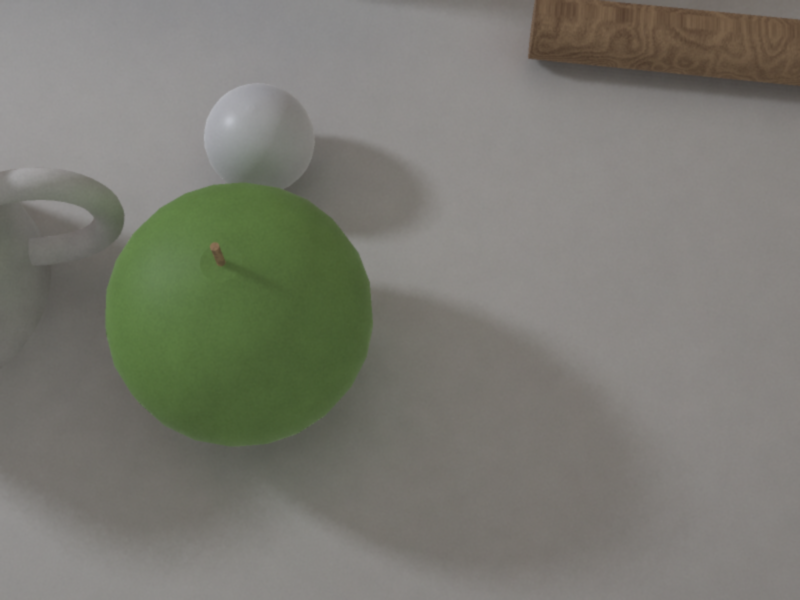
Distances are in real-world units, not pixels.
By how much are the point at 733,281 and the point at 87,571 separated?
0.24 meters

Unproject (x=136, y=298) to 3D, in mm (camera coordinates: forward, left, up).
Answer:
(283, 75, 0)

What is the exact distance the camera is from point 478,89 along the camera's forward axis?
39.3 cm

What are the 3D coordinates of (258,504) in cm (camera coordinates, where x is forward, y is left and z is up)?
(32.9, 4.7, -6.8)

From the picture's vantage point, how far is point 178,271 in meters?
0.28

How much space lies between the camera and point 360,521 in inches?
12.87

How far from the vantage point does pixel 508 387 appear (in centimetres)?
34.5

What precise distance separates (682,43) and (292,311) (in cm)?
19.4

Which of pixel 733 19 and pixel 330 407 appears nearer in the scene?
pixel 330 407

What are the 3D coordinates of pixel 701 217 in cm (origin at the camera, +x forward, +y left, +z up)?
(37.0, -11.2, 3.1)

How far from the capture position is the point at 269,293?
278 mm

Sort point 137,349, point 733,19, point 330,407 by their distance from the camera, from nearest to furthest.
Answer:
point 137,349 < point 330,407 < point 733,19

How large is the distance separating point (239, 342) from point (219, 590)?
93 millimetres

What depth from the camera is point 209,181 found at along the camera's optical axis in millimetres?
378

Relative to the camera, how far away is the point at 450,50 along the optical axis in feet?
1.31

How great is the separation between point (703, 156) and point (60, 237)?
239mm

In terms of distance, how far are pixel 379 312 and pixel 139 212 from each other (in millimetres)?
99

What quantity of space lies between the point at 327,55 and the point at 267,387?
0.17 metres

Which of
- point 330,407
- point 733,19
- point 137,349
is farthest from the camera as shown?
point 733,19

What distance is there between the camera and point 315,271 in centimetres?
28.6

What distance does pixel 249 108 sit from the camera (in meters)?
0.34

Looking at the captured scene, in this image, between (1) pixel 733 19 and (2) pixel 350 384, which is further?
(1) pixel 733 19
